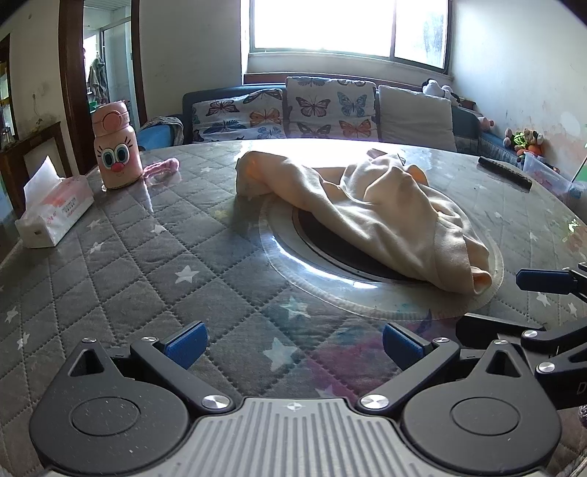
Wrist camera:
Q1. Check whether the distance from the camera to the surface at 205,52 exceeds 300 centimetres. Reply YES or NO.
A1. NO

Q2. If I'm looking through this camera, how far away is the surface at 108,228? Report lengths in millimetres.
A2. 298 millimetres

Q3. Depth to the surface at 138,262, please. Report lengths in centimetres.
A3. 24.8 centimetres

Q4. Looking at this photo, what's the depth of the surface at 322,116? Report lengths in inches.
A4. 62.6 inches

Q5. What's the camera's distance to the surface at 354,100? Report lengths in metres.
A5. 1.553 metres

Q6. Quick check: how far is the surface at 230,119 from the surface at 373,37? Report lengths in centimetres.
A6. 180.6 centimetres

